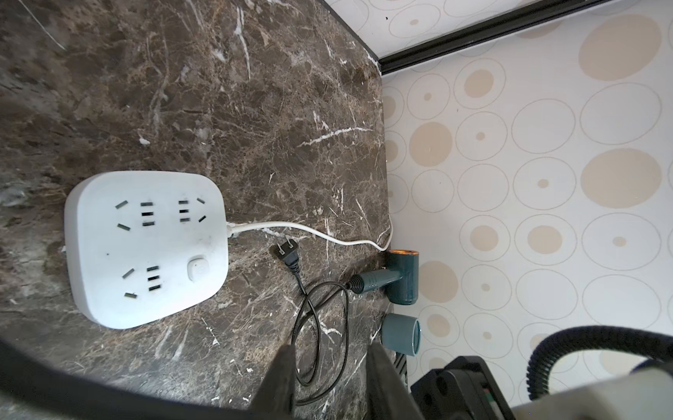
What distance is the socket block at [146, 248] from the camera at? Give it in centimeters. 17.2 centimeters
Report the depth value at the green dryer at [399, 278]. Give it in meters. 0.574 meters
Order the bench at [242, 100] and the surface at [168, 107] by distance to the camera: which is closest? the surface at [168, 107]
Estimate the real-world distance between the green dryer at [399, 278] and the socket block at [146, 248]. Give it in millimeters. 496 millimeters
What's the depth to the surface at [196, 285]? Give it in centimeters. 20.1 centimeters
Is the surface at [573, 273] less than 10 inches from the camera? no
